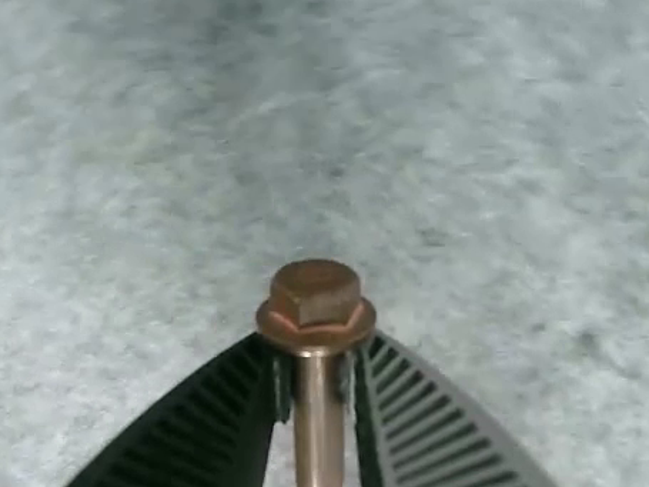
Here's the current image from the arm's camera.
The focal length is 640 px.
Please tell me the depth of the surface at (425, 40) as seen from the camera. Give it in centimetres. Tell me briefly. 16.4 cm.
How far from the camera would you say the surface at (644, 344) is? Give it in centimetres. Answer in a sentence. It's about 19.0 cm away.
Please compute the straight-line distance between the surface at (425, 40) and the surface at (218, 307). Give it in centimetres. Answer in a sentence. It's about 9.8 cm.
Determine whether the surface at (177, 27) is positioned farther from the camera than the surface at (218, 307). no
